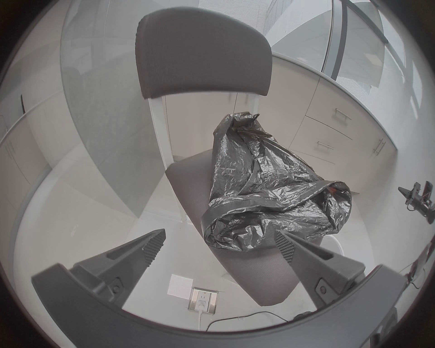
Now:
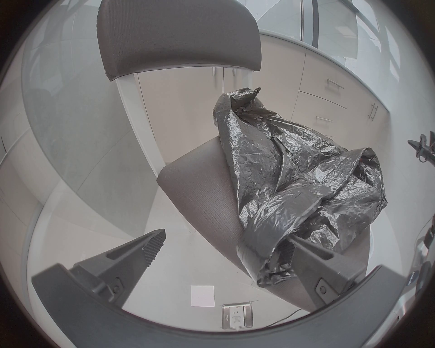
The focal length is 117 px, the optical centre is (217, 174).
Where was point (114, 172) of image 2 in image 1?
[130, 156]
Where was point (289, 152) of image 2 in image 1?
[262, 172]
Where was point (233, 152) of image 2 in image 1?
[216, 165]
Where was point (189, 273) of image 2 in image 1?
[173, 253]
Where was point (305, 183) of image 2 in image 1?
[262, 196]
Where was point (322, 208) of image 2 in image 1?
[262, 214]
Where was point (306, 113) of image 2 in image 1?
[309, 137]
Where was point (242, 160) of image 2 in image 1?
[220, 171]
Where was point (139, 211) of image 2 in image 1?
[143, 193]
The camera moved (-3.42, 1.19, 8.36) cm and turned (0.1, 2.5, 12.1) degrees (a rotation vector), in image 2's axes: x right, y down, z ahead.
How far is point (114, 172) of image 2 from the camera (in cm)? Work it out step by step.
Match in image 1: (130, 156)
Lens distortion: too large to triangulate
Depth ≈ 34.5 cm
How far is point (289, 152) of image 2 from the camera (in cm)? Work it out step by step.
Match in image 1: (262, 172)
Lens distortion: too large to triangulate
Depth ≈ 17.3 cm
